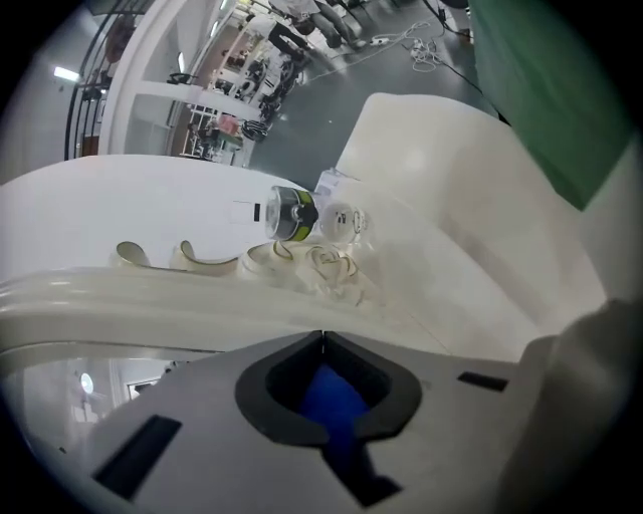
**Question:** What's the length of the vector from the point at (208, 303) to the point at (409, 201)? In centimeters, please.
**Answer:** 32.2

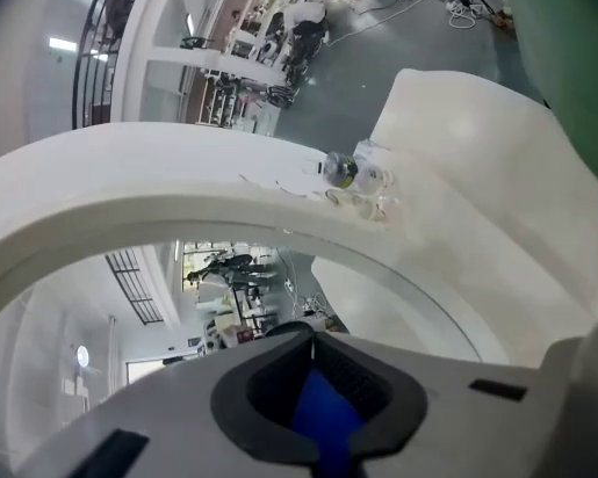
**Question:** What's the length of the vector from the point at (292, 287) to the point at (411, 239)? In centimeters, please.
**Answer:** 265.5

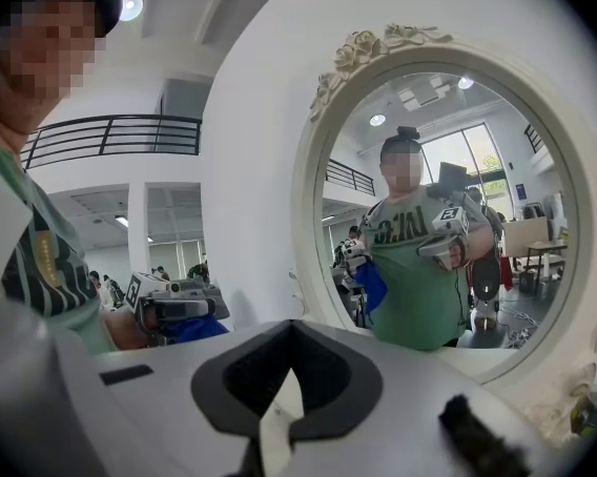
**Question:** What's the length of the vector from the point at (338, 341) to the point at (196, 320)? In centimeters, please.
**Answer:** 21.5

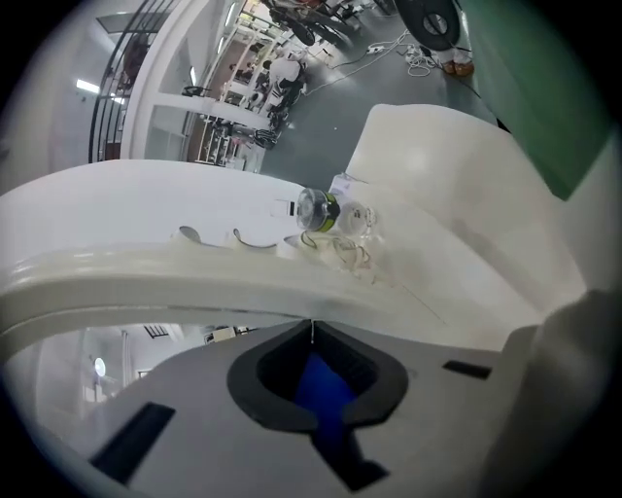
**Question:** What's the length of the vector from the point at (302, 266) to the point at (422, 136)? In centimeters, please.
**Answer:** 39.6

